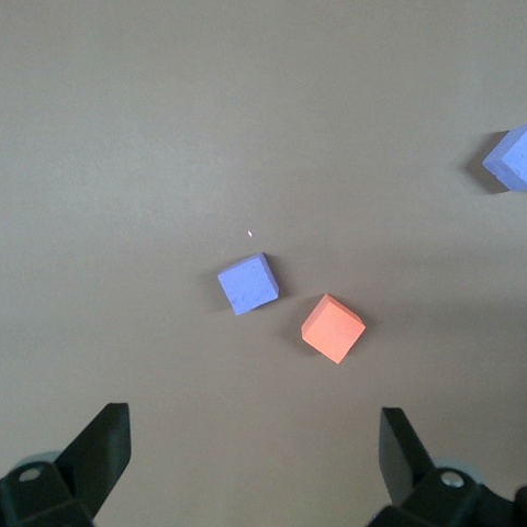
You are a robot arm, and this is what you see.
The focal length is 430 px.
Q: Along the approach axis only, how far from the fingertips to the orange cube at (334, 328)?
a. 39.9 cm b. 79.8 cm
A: a. 39.9 cm
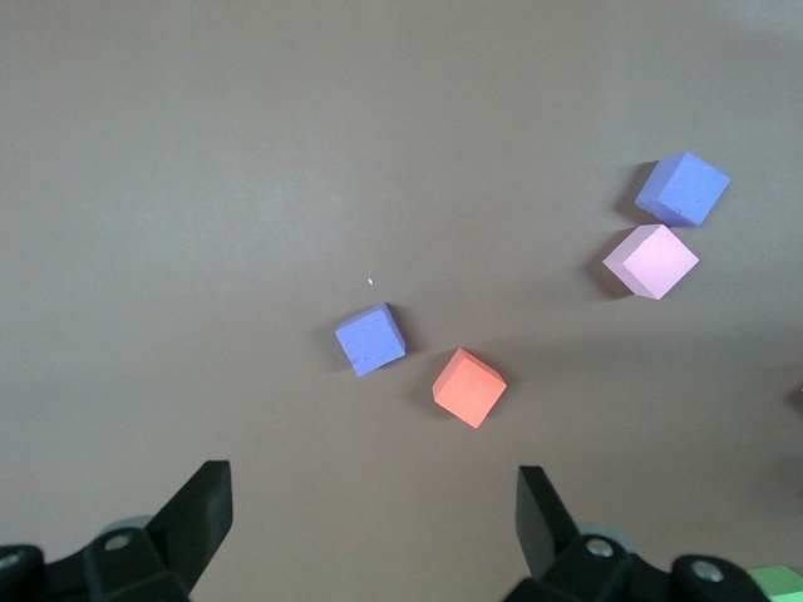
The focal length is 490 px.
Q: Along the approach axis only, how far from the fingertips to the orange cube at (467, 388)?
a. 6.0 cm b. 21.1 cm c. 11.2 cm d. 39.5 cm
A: d. 39.5 cm
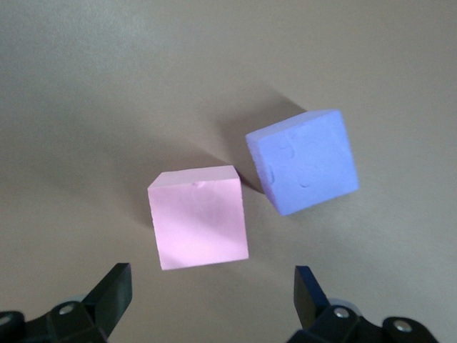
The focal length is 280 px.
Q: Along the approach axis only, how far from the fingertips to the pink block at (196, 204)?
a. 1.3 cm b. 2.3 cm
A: b. 2.3 cm
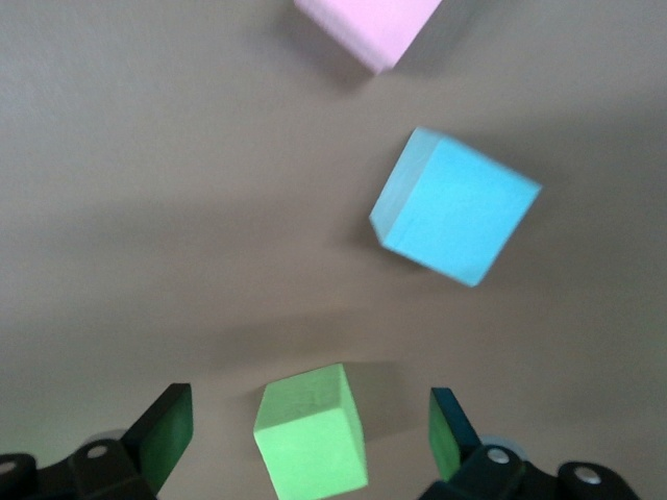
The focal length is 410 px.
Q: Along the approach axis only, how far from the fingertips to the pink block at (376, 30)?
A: 2.1 cm
